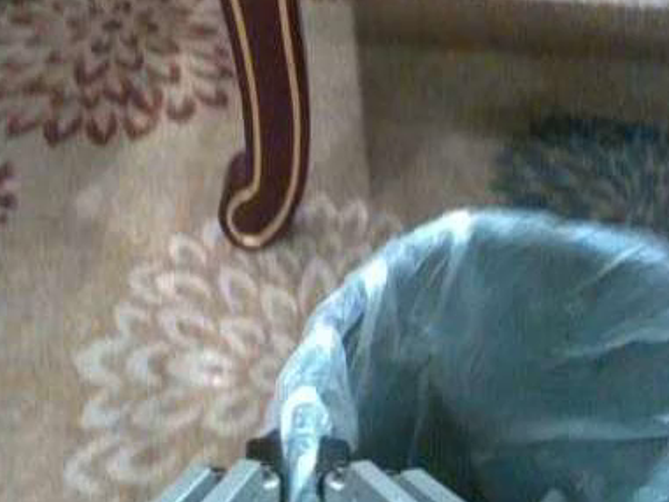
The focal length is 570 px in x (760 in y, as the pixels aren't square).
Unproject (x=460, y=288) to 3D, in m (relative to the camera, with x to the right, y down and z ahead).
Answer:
(0.051, 0.012, 0.243)

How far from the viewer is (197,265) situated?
0.63m

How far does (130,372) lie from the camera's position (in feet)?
1.73

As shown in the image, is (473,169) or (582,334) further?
(473,169)

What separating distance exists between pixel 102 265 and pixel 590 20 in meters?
0.97

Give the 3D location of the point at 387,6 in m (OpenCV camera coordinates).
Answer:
(0.096, -0.350, 1.110)

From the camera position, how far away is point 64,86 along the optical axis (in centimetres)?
83.3

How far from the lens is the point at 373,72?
94.0 cm

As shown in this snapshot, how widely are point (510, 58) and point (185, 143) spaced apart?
572 mm

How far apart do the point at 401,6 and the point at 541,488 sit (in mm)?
958

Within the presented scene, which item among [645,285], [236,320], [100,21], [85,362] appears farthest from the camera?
[100,21]

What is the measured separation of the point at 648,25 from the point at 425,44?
446 millimetres

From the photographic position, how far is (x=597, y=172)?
0.82 metres

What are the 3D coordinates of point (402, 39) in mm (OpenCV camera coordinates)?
(116, -279, 1028)

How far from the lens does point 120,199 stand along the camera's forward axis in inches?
27.11

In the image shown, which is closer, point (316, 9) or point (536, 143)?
point (536, 143)

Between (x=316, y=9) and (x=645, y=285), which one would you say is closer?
(x=645, y=285)

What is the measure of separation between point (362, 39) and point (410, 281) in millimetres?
834

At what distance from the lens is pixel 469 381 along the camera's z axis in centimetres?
25.7

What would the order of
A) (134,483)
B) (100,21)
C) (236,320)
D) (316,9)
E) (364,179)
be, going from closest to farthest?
(134,483)
(236,320)
(364,179)
(100,21)
(316,9)

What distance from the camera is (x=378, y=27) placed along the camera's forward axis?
1048 millimetres

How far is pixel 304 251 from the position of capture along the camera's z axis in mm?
659

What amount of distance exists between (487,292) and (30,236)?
1.863 feet
